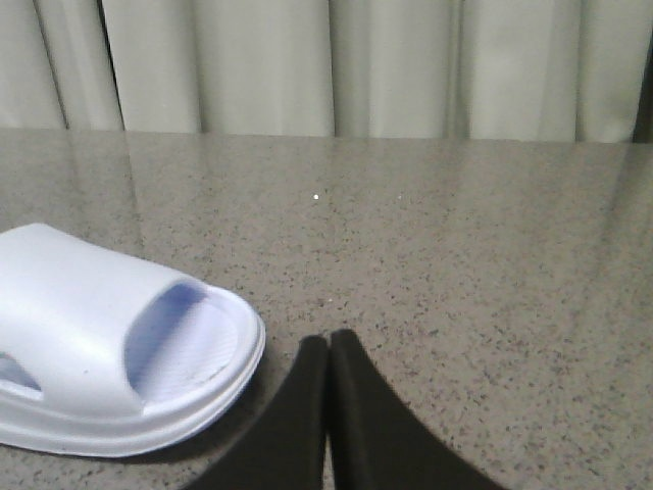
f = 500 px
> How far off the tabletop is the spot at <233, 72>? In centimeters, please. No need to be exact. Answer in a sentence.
Relative to the tabletop, the height of the spot at <233, 72> is 7 cm.
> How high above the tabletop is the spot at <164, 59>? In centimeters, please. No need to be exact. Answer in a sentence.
The spot at <164, 59> is 9 cm above the tabletop.
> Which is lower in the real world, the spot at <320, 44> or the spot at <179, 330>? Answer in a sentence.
The one that's lower is the spot at <179, 330>.
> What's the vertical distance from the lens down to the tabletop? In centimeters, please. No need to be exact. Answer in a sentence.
The camera is 16 cm above the tabletop.
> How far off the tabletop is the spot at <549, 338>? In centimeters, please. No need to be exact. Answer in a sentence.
The spot at <549, 338> is 0 cm above the tabletop.
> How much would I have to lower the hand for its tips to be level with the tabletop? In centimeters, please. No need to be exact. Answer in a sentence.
The tool tip's height over the tabletop is 8 cm.
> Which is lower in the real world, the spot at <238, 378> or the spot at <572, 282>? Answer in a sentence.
The one that's lower is the spot at <572, 282>.
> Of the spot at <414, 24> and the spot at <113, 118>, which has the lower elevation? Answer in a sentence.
Of the spot at <414, 24> and the spot at <113, 118>, the spot at <113, 118> is lower.
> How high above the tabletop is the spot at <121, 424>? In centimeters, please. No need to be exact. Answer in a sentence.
Measured up from the tabletop, the spot at <121, 424> is at 2 cm.
